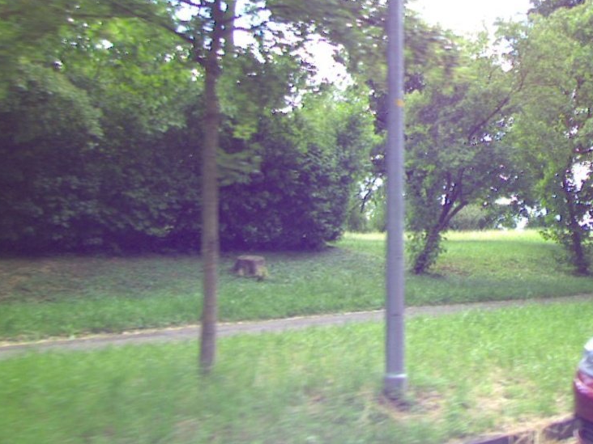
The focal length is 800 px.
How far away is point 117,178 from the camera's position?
585 inches

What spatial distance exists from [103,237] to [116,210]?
756 millimetres

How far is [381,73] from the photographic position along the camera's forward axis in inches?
296

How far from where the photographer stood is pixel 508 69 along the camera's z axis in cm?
1542

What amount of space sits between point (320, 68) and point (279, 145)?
9.81 metres

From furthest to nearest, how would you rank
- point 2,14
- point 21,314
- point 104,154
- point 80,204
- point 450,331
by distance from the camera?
point 104,154, point 80,204, point 21,314, point 450,331, point 2,14

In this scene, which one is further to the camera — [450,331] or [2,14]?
[450,331]

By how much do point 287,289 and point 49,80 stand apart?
4.97m

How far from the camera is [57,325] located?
34.9 feet

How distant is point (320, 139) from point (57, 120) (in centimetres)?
563

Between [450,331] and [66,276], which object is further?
[66,276]

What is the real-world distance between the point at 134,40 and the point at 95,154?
7756 millimetres

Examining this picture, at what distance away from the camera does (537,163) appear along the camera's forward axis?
19146mm

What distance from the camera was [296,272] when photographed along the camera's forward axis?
50.8ft

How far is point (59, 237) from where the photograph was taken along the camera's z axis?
15332 mm

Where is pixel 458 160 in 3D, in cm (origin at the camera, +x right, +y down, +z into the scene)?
(324, -119, 1583)

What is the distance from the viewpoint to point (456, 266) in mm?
18388

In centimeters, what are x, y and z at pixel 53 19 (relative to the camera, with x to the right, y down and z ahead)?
(-182, -149, 629)

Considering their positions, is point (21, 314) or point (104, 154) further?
point (104, 154)

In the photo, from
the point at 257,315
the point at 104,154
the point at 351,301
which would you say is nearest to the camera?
the point at 257,315

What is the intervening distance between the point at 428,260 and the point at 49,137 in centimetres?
824

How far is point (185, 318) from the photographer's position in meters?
11.5

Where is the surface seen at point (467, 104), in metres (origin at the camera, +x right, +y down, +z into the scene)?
(4.01, -2.64, 18.48)
